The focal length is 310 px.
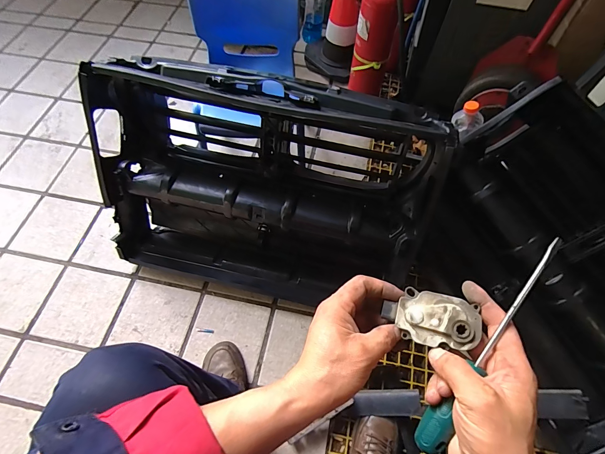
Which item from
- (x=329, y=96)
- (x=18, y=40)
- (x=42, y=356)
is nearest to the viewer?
(x=329, y=96)

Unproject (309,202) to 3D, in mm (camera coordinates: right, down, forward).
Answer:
(19, -61, 770)

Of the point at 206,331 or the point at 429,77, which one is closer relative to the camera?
the point at 206,331

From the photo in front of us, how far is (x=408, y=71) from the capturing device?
118.8 cm

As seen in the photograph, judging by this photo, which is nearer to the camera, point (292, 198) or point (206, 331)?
point (292, 198)

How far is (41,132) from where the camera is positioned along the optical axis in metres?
1.186

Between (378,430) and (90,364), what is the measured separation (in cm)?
64.4

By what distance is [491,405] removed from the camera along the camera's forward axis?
0.242m

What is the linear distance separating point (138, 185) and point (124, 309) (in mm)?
367

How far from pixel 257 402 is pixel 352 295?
13.3 centimetres

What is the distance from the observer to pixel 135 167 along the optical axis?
0.845 m

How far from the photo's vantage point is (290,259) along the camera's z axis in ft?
2.970

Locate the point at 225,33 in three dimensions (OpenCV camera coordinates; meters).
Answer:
(-0.215, -0.544, 0.886)

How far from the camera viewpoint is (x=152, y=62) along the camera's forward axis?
2.482ft

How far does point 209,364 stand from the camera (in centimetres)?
79.2

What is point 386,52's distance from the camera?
1075mm

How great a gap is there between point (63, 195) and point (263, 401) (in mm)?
1137

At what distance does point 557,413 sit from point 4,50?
7.621 ft

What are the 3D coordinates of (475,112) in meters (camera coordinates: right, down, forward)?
(0.527, -0.349, 0.929)

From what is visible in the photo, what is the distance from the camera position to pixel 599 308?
710 mm

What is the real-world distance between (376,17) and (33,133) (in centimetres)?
127.9

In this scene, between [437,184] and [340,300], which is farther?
[437,184]

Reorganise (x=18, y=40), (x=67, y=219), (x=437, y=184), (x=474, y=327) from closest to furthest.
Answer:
1. (x=474, y=327)
2. (x=437, y=184)
3. (x=67, y=219)
4. (x=18, y=40)
